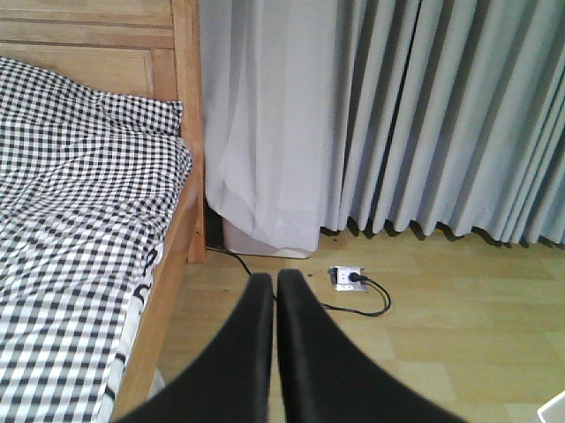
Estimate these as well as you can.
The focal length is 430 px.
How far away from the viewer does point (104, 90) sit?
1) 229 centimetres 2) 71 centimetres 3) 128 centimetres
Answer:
3) 128 centimetres
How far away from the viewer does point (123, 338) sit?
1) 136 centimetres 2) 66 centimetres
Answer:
2) 66 centimetres
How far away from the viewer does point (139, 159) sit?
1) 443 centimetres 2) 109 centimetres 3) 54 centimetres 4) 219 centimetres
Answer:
2) 109 centimetres
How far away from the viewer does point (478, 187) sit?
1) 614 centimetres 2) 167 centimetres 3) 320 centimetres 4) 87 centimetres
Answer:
2) 167 centimetres
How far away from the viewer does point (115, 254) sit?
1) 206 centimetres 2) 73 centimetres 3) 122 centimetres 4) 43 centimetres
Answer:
2) 73 centimetres
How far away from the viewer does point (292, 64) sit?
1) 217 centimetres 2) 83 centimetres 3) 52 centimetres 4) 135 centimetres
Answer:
4) 135 centimetres
